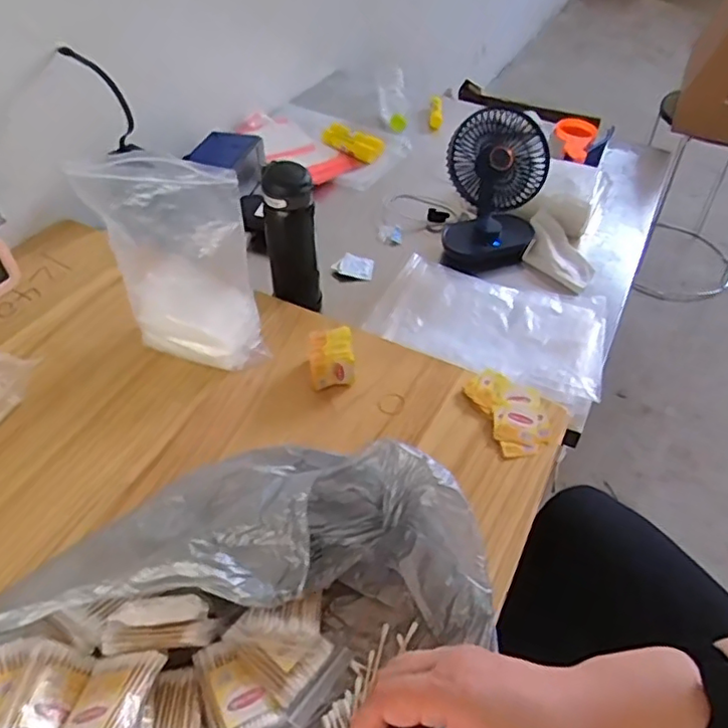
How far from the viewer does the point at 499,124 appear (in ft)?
2.930

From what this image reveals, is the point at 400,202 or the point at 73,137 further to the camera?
the point at 400,202

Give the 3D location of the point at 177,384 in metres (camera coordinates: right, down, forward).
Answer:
(-0.210, 0.022, 0.721)

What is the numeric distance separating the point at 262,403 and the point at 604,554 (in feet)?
1.339

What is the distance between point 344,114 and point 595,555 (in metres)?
1.143

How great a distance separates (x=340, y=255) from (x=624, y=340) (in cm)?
87.4

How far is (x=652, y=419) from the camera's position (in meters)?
1.351

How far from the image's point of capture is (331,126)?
3.940 feet

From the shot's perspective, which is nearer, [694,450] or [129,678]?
[129,678]

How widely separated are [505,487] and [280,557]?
0.827 ft

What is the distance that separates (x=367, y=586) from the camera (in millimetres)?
553

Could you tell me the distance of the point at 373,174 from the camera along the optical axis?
1139mm

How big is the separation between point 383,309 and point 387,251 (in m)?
0.168

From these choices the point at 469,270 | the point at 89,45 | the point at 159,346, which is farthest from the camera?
the point at 89,45

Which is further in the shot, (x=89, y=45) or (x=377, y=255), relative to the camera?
(x=89, y=45)

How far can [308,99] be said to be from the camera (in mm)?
1412

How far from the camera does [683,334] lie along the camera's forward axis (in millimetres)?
1542

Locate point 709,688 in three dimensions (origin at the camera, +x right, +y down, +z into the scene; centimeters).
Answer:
(18.7, 17.5, 32.8)

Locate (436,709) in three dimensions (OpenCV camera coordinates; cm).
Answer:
(4.0, 18.2, 33.5)

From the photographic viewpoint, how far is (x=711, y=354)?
1.506 metres

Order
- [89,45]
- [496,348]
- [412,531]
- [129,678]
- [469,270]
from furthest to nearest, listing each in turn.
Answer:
1. [89,45]
2. [469,270]
3. [496,348]
4. [412,531]
5. [129,678]

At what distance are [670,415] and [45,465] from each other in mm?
1245

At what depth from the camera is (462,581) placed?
1.717 feet
